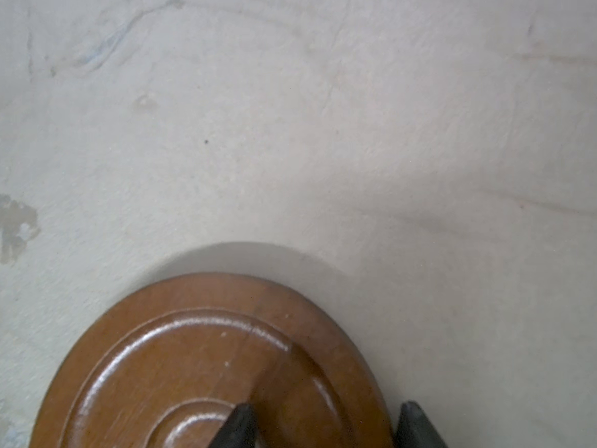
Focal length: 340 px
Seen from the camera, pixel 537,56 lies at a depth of 4 inches.
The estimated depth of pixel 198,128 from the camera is 5 inches.
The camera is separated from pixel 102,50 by 6 inches.
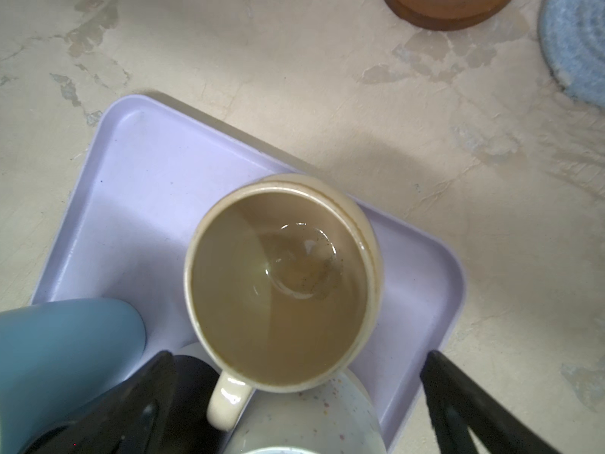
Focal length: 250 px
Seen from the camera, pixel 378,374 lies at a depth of 7 inches.
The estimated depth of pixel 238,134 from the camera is 8 inches.
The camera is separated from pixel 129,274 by 9 inches.
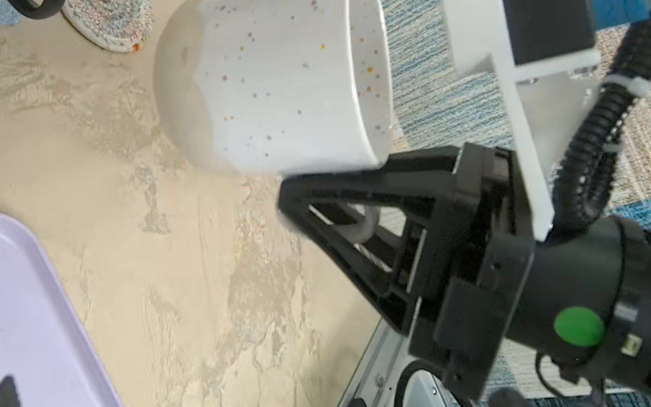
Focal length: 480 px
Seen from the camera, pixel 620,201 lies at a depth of 24 inches.
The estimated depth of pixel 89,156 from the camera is 14 inches.
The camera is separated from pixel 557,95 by 7 inches.
